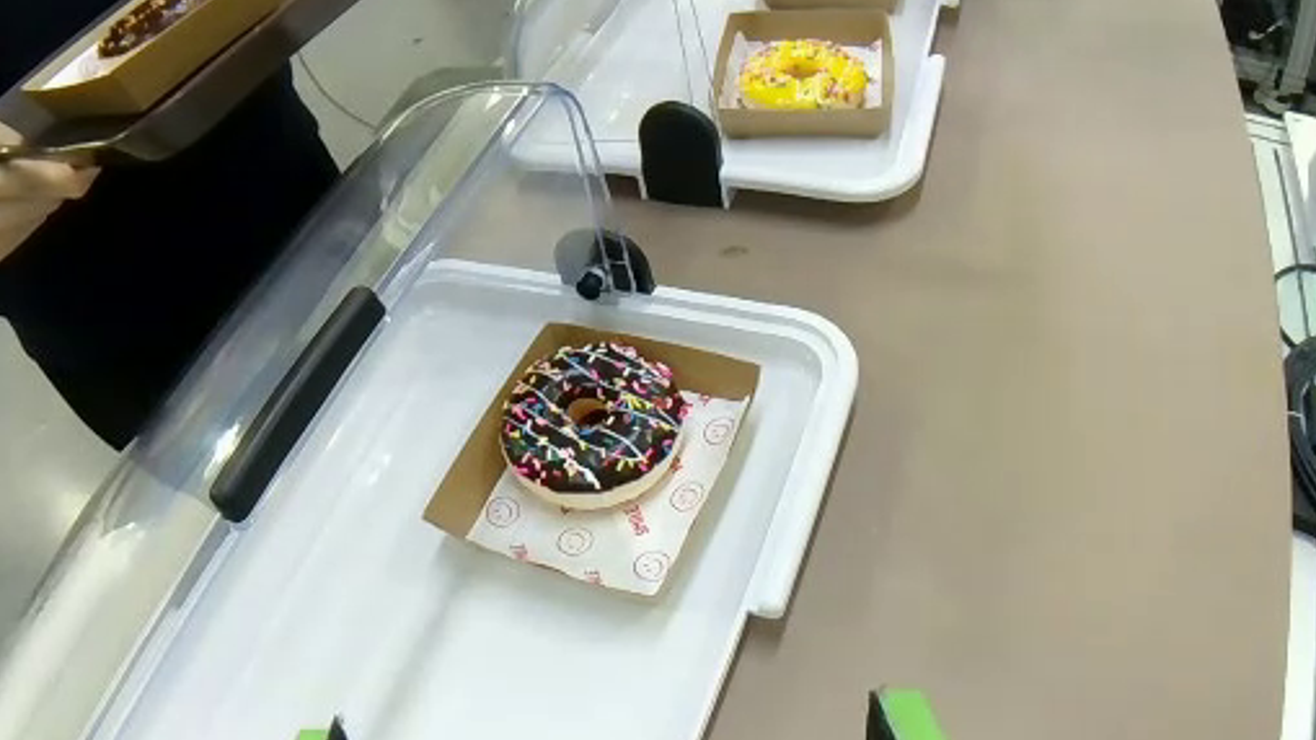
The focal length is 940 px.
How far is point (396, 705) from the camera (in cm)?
43.3
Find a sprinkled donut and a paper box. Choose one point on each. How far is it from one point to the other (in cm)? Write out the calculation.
Sprinkled donut: pixel (593, 417), depth ~ 46.9 cm
Paper box: pixel (621, 547), depth ~ 44.4 cm
Difference in the image plane ~ 6.4 cm
Depth difference = 46.9 - 44.4 = 2.5 cm
Distance = sqrt(difference in the image plane**2 + depth difference**2) = sqrt(6.4**2 + 2.5**2) = 6.9 cm
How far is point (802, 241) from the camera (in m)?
0.575
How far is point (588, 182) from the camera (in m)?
0.488
